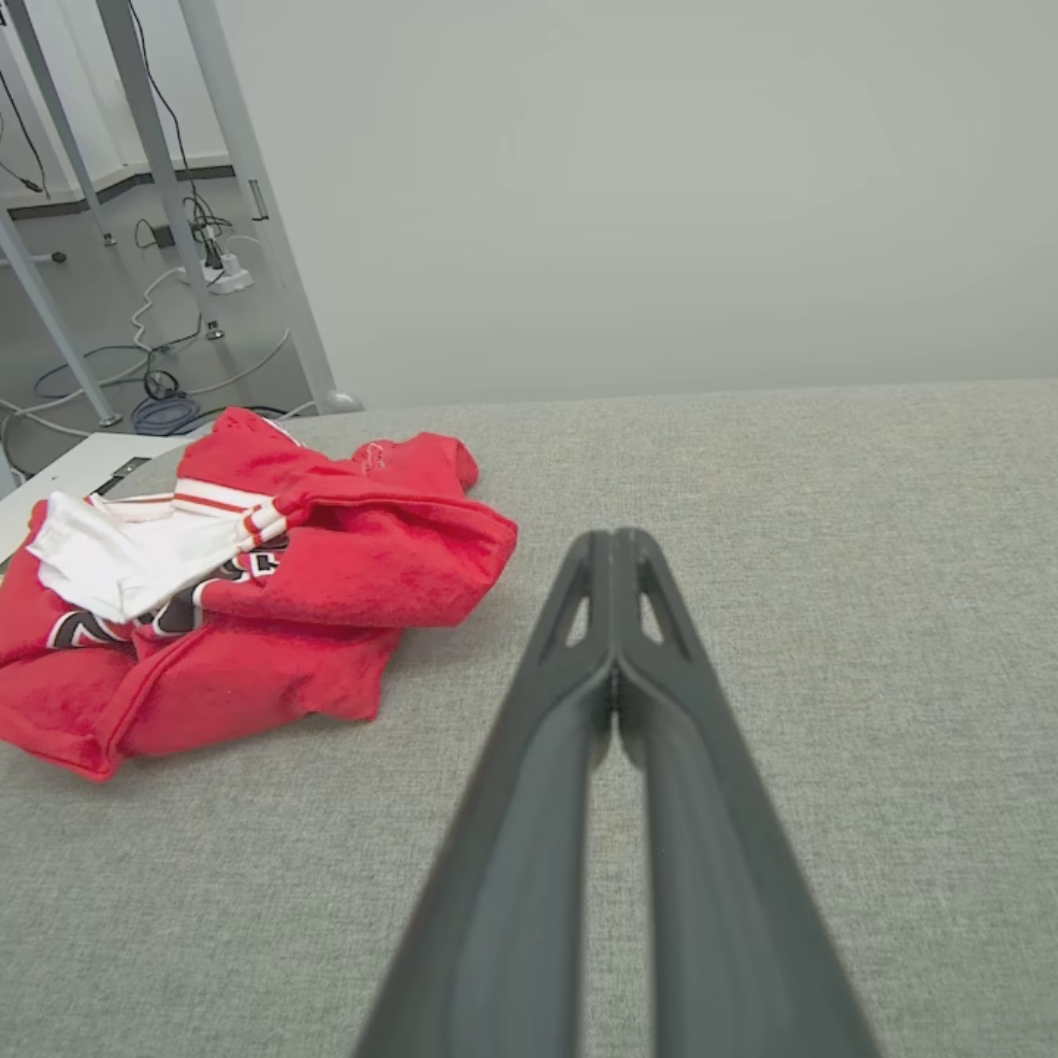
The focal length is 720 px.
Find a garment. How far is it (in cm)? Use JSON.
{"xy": [268, 641], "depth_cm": 25.2}
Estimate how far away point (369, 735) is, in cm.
26.4
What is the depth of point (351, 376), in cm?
74.0
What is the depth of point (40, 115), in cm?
210.3
